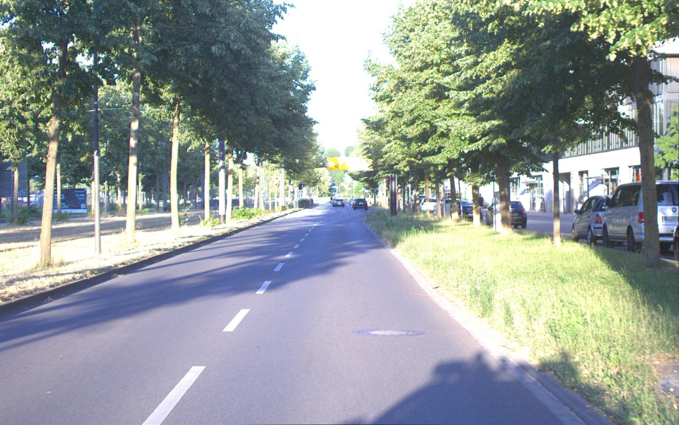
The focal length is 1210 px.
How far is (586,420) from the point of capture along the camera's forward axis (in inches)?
334

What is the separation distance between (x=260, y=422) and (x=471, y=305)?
980 centimetres

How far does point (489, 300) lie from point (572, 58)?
26.9 feet

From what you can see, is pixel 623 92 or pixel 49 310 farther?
pixel 623 92

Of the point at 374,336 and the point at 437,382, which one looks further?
the point at 374,336

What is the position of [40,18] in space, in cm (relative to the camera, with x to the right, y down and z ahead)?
(-538, -341, 2193)

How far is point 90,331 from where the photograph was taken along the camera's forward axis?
14.1m

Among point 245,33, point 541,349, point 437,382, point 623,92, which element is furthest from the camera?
point 245,33

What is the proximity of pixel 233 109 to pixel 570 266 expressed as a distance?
22.9 metres

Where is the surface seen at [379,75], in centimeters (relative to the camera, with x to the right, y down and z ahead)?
(147, -462, 4243)

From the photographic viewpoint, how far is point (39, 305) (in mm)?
17096

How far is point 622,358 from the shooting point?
1033cm

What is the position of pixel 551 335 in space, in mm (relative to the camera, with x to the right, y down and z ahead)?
(2158, 1268, 12186)

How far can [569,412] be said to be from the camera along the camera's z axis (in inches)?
349

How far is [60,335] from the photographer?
13.7m

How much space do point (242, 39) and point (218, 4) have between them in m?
1.18

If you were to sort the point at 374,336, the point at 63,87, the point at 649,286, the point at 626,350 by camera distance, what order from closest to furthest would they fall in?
the point at 626,350 < the point at 374,336 < the point at 649,286 < the point at 63,87

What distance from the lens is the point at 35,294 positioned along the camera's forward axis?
57.2ft

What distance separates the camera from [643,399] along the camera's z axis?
8.67 metres

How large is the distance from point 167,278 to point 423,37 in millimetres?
22742

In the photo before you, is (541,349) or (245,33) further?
(245,33)

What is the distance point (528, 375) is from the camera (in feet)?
35.3

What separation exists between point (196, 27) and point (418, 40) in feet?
43.1
